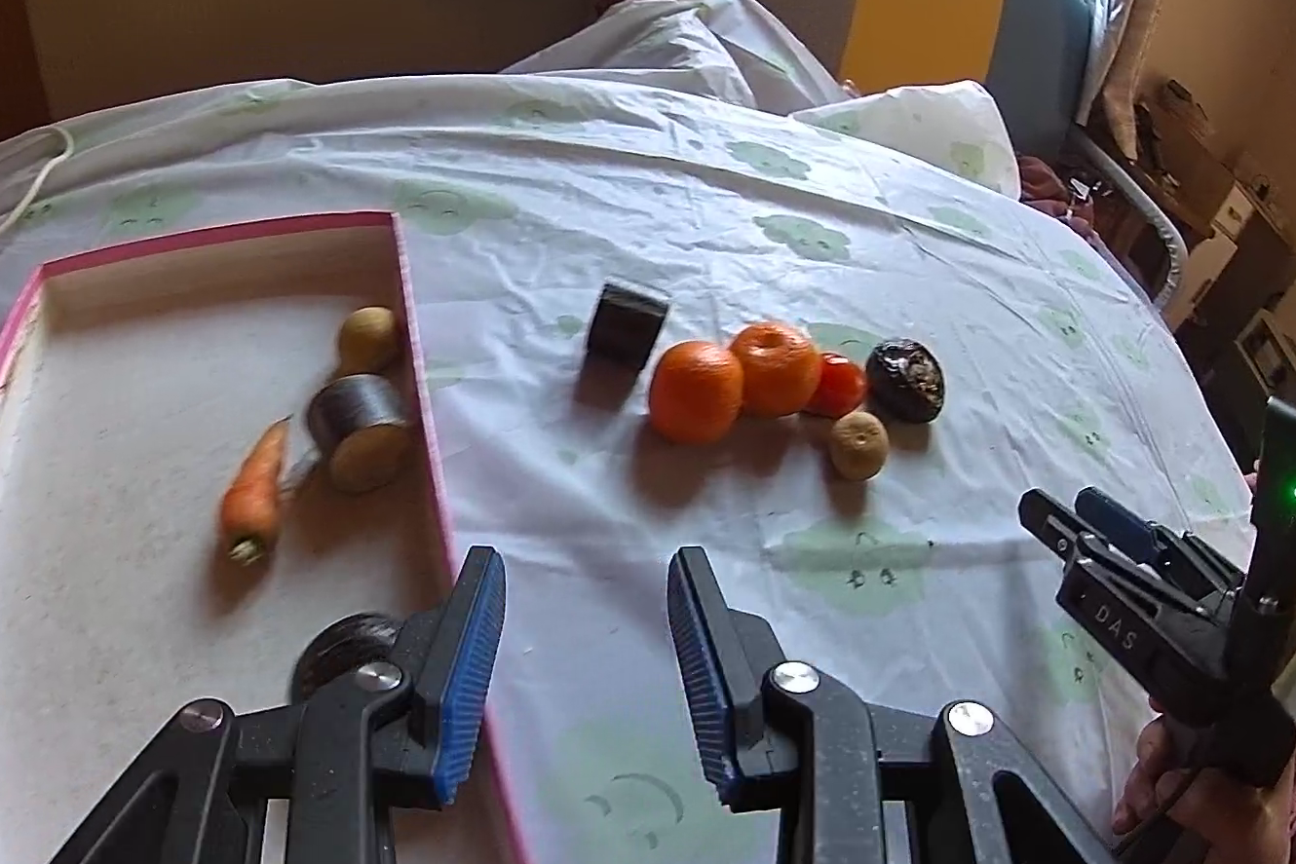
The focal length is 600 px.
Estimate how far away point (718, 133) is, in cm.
40.5
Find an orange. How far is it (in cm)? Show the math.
Location: (698, 380)
Edges: (689, 443), (702, 341)
Size in the image = √((702 - 689)² + (443 - 341)²) = 103 px
Actual size ≈ 3.7 cm
Depth = focal length × actual size / size in the image = 600 × 3.7 / 103 = 21.6 cm
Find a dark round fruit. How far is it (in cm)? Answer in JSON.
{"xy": [903, 371], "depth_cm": 25.1}
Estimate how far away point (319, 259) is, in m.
0.245
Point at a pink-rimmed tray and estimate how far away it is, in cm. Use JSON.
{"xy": [87, 605], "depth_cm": 13.9}
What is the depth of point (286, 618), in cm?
15.7
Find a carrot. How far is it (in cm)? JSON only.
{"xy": [248, 507], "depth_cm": 15.9}
